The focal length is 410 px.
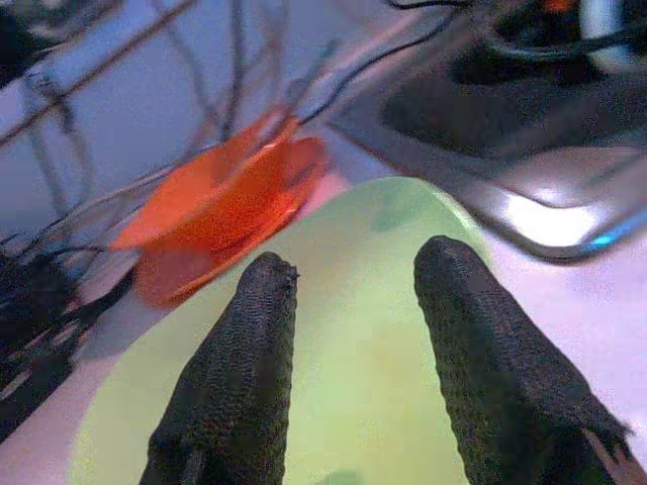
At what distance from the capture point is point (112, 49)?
0.467 meters

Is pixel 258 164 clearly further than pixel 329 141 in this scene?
No

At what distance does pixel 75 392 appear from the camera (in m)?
0.329

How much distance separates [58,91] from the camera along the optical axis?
18.51 inches

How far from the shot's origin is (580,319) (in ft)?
0.474

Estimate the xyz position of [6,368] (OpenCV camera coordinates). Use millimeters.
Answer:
(-271, 103, 344)

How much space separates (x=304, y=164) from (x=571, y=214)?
26.9 cm

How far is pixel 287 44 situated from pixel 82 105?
25.9 centimetres

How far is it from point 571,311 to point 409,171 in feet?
0.540

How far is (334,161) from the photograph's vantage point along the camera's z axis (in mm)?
394

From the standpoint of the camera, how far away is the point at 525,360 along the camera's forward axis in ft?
0.198

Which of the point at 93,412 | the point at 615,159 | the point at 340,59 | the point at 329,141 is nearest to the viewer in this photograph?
the point at 615,159

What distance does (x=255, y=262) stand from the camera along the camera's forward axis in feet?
0.305

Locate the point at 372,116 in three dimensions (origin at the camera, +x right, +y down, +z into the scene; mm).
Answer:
(48, -137, 431)

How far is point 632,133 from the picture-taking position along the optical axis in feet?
0.638

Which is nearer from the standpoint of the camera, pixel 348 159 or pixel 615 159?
pixel 615 159

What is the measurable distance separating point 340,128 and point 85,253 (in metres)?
0.387

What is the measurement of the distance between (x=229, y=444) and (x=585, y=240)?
6.28 inches

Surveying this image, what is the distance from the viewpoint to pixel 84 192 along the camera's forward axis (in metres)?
0.536

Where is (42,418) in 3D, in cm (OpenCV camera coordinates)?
(-22.9, 13.9, 32.7)

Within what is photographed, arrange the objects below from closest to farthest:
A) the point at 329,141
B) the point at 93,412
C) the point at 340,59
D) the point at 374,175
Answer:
1. the point at 93,412
2. the point at 374,175
3. the point at 329,141
4. the point at 340,59

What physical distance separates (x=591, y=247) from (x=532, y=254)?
0.075 ft

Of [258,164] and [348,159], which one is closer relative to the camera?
[258,164]
